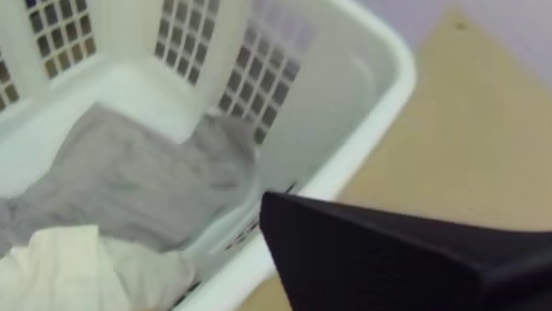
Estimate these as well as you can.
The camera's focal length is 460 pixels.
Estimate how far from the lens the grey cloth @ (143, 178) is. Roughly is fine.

about 47 centimeters

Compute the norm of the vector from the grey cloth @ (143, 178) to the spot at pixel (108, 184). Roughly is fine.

about 4 centimeters

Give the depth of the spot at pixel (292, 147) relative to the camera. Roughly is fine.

about 52 centimeters

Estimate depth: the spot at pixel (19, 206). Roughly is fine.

about 46 centimeters

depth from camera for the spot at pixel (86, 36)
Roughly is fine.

about 55 centimeters

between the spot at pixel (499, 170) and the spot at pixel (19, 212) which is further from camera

the spot at pixel (19, 212)

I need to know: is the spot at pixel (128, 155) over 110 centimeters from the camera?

no

